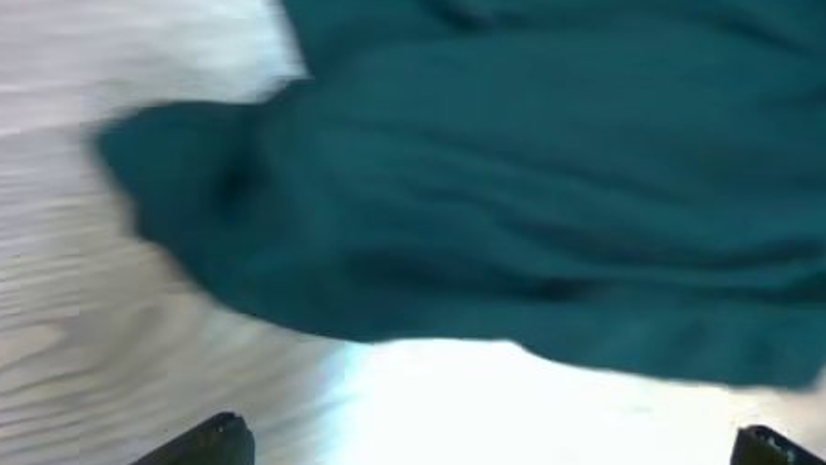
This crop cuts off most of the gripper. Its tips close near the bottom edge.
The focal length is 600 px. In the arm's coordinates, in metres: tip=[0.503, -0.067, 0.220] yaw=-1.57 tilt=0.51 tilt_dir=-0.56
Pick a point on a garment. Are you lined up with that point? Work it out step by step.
Garment: at (609, 159)
Where the gripper would land: (366, 285)
Gap right in the picture ≈ 0.137 m
Gap up in the picture ≈ 0.071 m
Picture right, in the arm's axes = (cos(yaw), sin(yaw)) = (cos(-1.57), sin(-1.57)) = (0.001, -1.000)
Picture up, in the arm's axes = (-sin(yaw), cos(yaw)) = (1.000, 0.001)
Move = gap right × picture right + gap up × picture up = 0.137 × (0.001, -1.000) + 0.071 × (1.000, 0.001) = (0.071, -0.137) m
Target = tip + move = (0.503, -0.067) + (0.071, -0.137) = (0.574, -0.204) m
Length of the move = √(0.071² + (-0.137)²) = 0.154 m
Lined up (within 0.02 m)? 0.154 ≥ 0.02, so no
